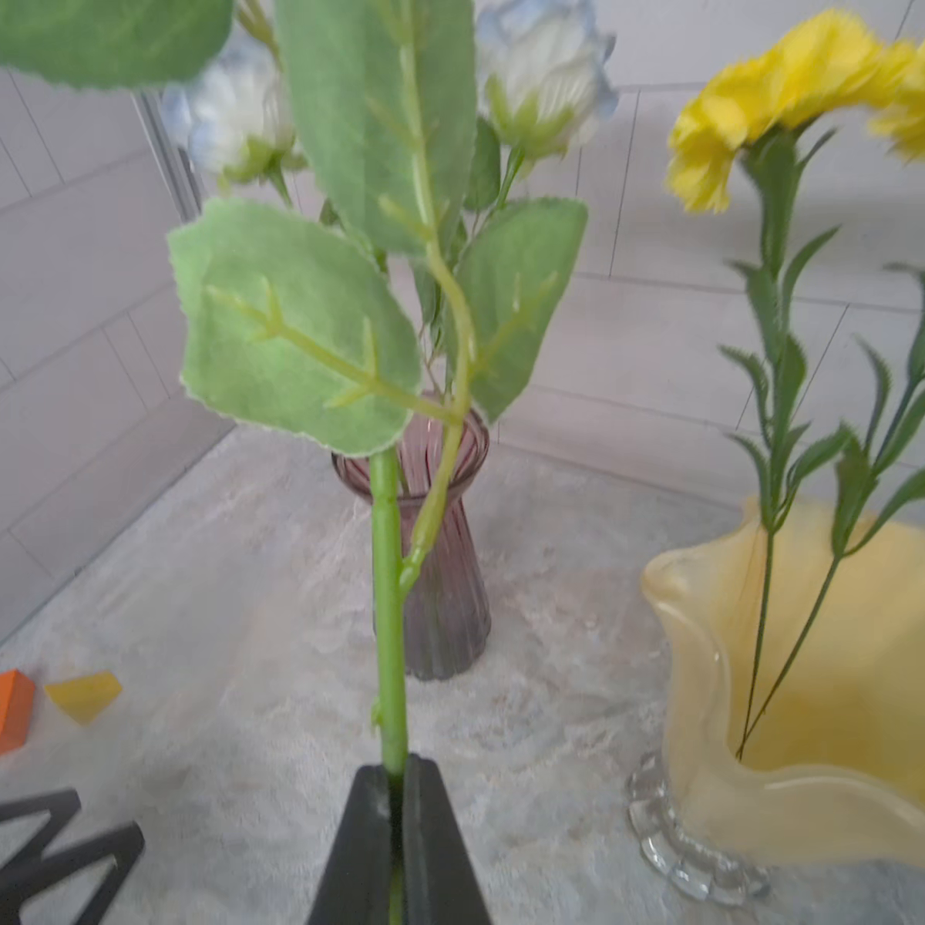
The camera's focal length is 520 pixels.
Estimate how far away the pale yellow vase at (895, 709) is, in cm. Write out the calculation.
Real size ≈ 12.3 cm
Edges: (886, 859), (907, 526)
Size in the image = √((907 - 886)² + (859 - 526)²) = 334 px
Distance from the camera = focal length · real size / size in the image = 520 · 12.3 / 334 = 19.1 cm
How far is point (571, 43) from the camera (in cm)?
24.5
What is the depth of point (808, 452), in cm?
21.8
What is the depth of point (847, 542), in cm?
22.2
